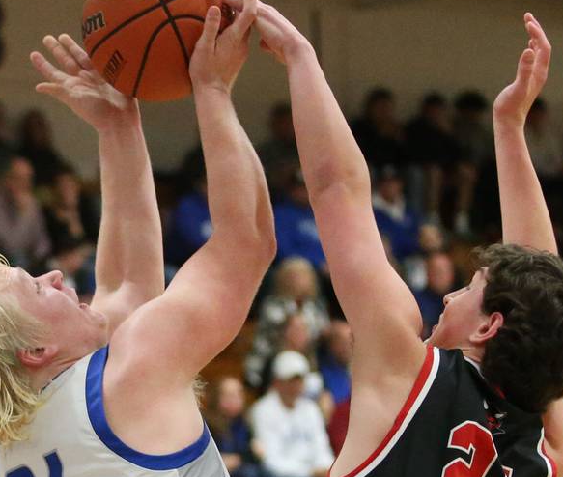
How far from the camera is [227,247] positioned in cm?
468

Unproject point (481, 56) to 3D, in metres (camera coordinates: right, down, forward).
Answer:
(2.26, -2.06, 25.63)

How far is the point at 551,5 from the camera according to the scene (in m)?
26.8

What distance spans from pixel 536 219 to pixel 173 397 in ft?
3.80

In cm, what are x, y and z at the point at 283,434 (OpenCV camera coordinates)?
(1, 117, 1349)

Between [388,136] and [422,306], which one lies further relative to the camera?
[388,136]

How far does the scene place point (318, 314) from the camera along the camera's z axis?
15.6 metres

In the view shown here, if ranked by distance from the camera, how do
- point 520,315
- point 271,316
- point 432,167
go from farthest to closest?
1. point 432,167
2. point 271,316
3. point 520,315

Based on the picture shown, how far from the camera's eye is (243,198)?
187 inches

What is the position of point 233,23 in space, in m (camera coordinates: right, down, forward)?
(-0.11, -0.47, 4.96)

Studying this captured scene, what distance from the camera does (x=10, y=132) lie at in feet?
63.0

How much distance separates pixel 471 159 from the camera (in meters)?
23.2

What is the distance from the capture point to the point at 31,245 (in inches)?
627

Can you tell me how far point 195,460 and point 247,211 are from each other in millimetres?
540

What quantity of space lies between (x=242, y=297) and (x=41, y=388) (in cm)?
46

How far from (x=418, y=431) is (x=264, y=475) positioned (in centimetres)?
872

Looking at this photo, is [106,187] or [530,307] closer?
[530,307]

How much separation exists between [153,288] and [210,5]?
743 mm

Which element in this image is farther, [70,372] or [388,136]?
[388,136]

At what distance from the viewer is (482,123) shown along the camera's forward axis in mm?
24589

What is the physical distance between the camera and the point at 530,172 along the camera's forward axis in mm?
5308

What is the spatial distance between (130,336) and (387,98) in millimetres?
18038

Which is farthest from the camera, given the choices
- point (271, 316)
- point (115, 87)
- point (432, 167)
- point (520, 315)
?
point (432, 167)
